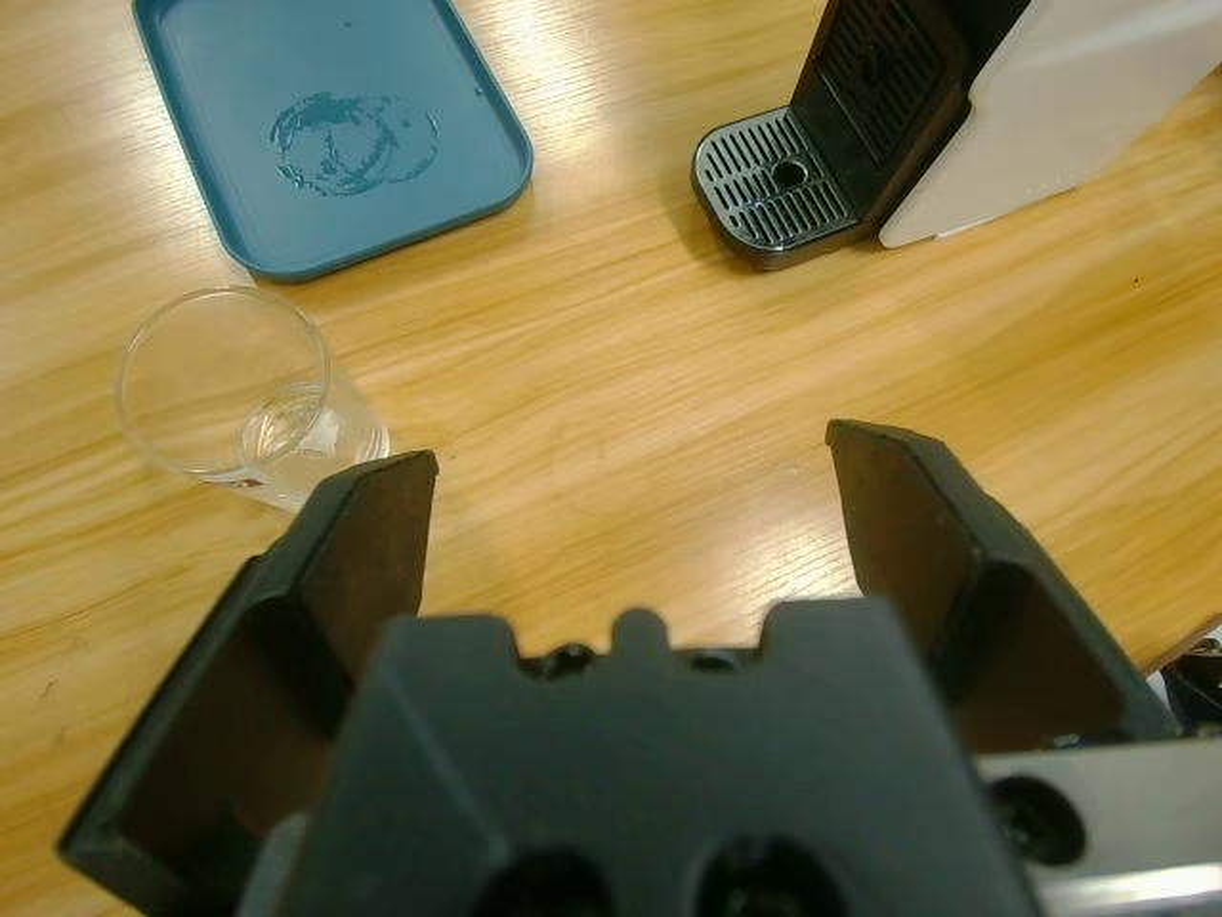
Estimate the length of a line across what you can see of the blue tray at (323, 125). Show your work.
True size ≈ 17.1 cm
Edge pixels: (185, 153), (474, 48)
Size in pixels = √((474 − 185)² + (153 − 48)²) = 307 px
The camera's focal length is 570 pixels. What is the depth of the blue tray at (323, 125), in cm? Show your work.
Depth = focal length × true size / size in pixels = 570 × 17.1 / 307 = 31.7 cm
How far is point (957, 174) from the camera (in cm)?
28.3
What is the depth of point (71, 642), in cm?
24.7
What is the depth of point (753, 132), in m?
0.32
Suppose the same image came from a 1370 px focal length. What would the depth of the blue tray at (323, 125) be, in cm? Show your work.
Depth = focal length × true size / size in pixels = 1370 × 17.1 / 307 = 76.3 cm
